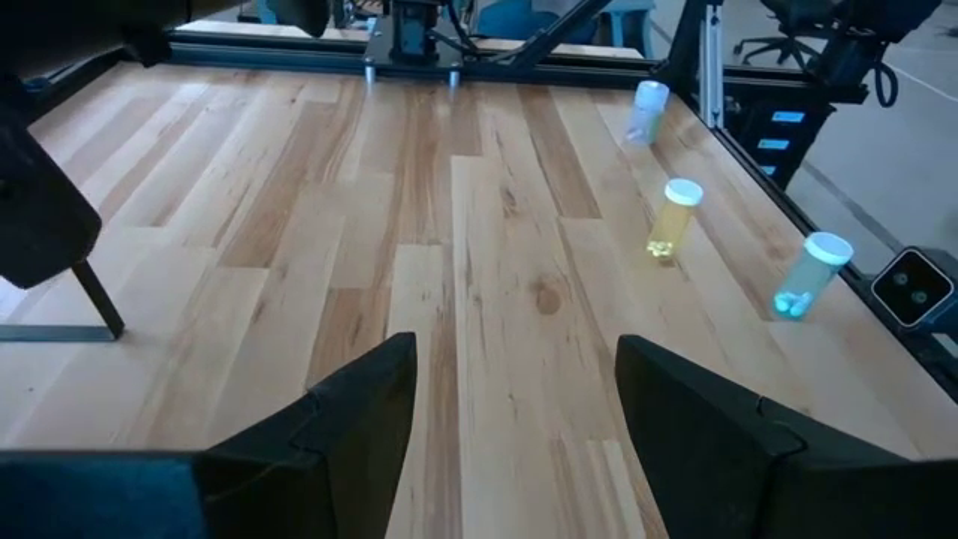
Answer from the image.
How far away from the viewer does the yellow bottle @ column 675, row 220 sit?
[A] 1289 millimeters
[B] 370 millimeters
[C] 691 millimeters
B
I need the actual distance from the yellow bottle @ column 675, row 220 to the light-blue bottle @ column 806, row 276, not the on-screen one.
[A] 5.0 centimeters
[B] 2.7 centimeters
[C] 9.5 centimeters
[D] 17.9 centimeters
C
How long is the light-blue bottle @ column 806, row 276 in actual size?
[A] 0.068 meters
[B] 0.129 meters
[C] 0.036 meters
A
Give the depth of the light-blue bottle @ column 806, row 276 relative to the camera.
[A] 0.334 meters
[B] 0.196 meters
A
